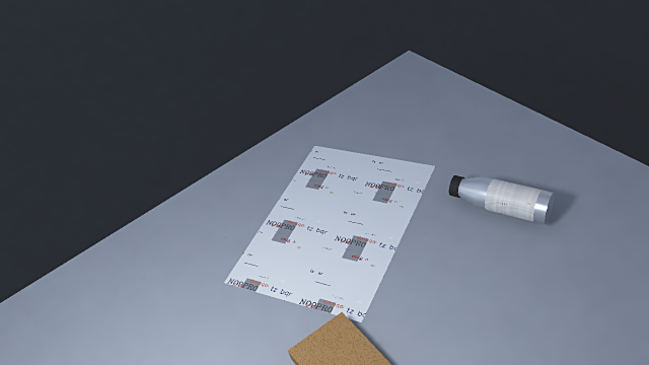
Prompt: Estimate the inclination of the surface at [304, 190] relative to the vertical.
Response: approx. 90°

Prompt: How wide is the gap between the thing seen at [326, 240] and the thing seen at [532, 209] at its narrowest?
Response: approx. 1.8 inches

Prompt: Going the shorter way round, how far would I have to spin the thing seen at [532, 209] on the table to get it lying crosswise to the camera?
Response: approx. 30°

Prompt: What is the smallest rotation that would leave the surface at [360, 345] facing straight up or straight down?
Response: approx. 0°

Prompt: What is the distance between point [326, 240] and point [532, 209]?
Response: approx. 11.3 inches

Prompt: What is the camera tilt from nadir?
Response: approx. 47°

